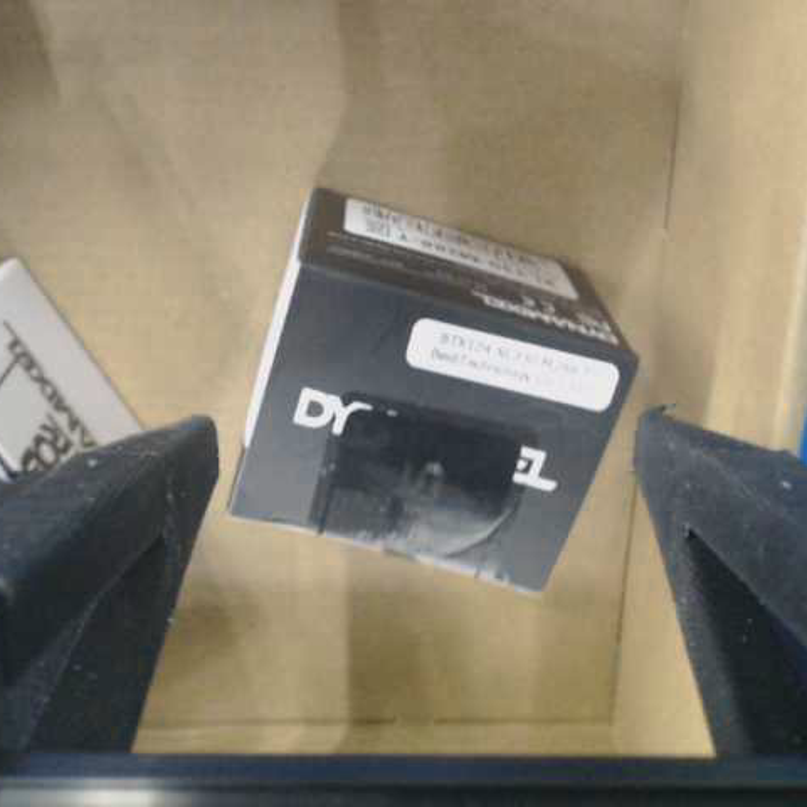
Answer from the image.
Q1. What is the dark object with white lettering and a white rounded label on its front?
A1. It is a small product box.

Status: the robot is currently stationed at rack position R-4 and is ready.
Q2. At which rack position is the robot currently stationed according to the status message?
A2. Rack position R-4

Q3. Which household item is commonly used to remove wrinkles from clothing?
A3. A clothes iron

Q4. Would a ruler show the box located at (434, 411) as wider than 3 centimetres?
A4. Yes

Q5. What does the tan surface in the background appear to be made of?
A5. Brown cardboard

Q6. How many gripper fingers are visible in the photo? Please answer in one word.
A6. Two

